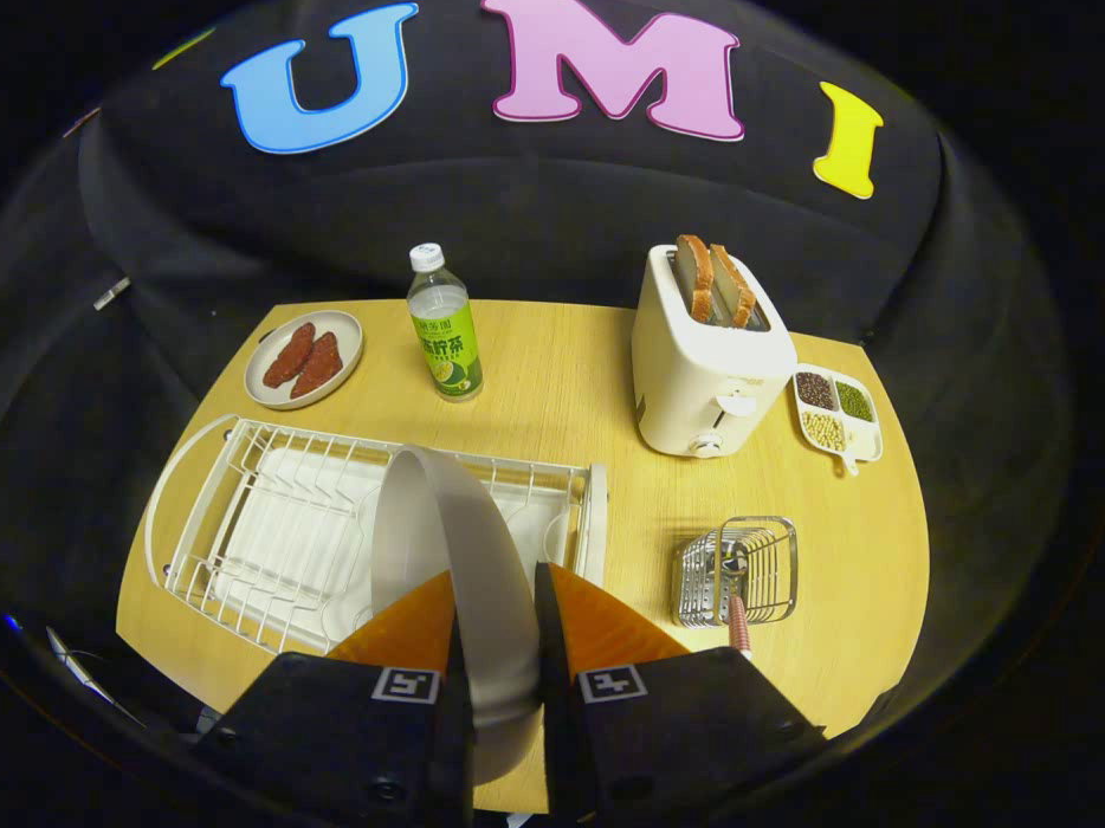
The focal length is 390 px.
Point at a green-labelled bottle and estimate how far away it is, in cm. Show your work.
Location: (444, 325)
Endpoints: (415, 329), (471, 315)
Size in the image = √((471 - 415)² + (329 - 315)²) = 58 px
Actual size ≈ 5.7 cm
Distance = focal length × actual size / size in the image = 390 × 5.7 / 58 = 38.3 cm
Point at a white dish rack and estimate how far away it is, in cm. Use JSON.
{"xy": [252, 534], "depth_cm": 35.4}
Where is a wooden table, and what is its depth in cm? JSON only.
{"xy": [572, 379], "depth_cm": 47.7}
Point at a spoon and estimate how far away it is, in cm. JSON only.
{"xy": [737, 621], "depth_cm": 18.7}
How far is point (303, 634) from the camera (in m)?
0.287
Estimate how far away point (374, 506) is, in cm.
37.2
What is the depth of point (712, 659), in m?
0.064
